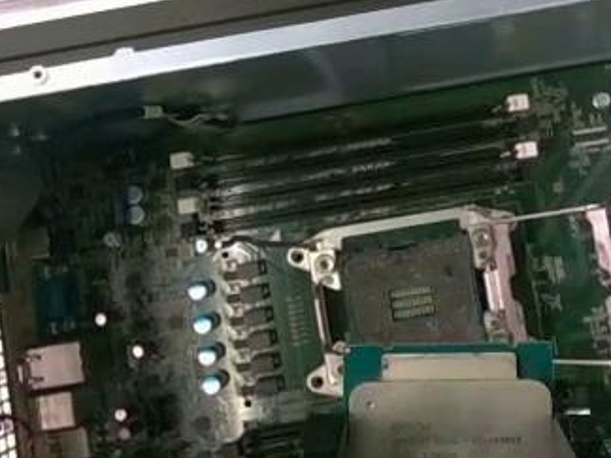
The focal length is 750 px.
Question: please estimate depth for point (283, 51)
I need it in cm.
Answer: approximately 19.2cm

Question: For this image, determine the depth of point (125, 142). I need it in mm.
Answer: approximately 345mm

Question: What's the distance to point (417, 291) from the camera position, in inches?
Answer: approximately 12.9in

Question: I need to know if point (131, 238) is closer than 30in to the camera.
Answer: yes

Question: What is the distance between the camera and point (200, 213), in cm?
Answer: approximately 33.4cm

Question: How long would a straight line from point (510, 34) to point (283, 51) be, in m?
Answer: approximately 0.093m

